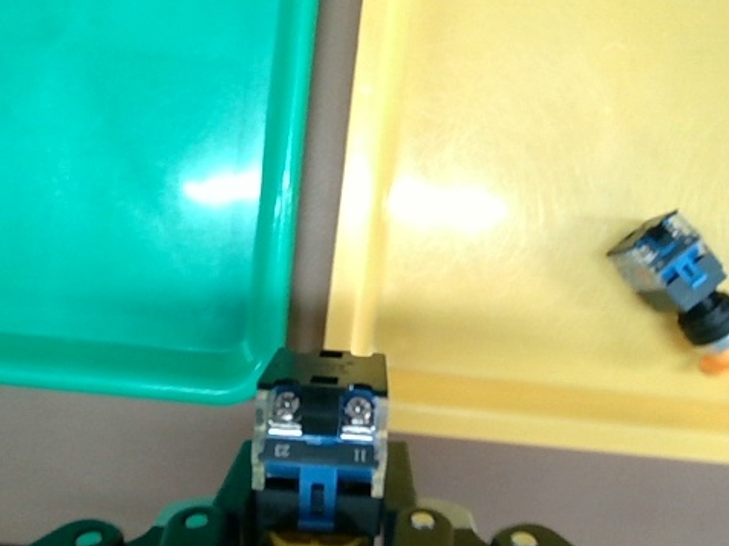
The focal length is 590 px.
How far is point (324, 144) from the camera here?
29.7cm

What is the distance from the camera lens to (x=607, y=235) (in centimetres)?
30.7

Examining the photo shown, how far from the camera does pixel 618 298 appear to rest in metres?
0.308

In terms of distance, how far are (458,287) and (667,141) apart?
0.441 feet

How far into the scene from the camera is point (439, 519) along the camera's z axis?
11.8 centimetres

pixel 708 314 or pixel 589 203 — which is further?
pixel 589 203

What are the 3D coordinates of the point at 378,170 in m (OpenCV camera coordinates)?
(0.007, -0.049, 0.283)

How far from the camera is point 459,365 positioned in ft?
1.003

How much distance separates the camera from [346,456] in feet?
0.415

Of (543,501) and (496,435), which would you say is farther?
(543,501)

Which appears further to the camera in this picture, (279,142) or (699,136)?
(699,136)

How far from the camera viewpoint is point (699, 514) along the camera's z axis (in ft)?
1.028

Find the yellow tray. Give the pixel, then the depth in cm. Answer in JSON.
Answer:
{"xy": [533, 96], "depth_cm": 30.2}

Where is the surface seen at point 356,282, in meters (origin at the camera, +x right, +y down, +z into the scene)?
(-0.004, 0.005, 0.275)

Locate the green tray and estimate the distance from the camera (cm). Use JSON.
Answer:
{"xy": [72, 125], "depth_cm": 29.2}

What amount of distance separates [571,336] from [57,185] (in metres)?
0.273

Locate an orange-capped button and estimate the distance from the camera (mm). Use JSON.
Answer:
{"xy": [324, 430], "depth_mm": 127}

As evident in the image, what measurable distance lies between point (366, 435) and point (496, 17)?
248 mm

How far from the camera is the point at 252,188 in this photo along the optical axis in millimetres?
297

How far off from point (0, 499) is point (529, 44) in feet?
1.167
